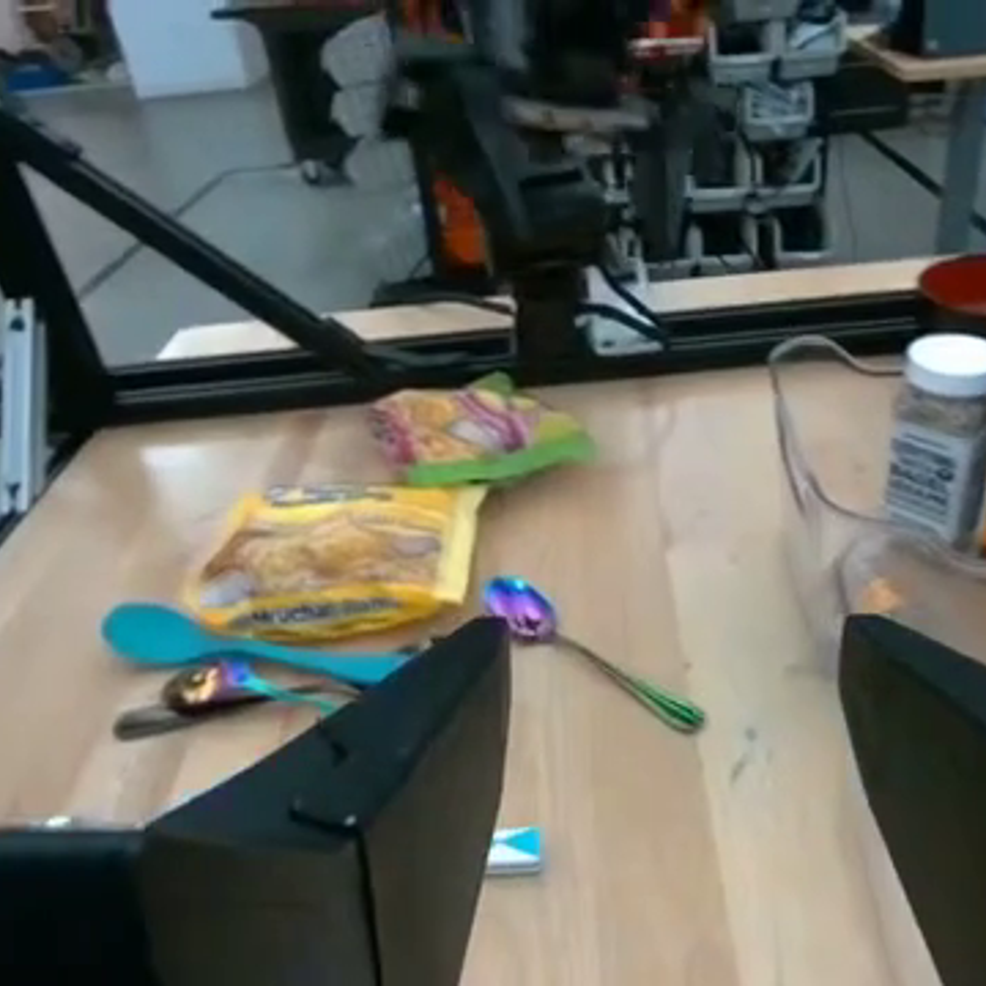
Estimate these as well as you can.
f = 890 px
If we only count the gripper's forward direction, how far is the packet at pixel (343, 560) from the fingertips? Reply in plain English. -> In the gripper's forward direction, the gap from the tips to the packet at pixel (343, 560) measures 0.315 m.
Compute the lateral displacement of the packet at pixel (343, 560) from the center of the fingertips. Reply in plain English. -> To line the gripper up with the packet at pixel (343, 560), it needs to move 0.136 m to the left.
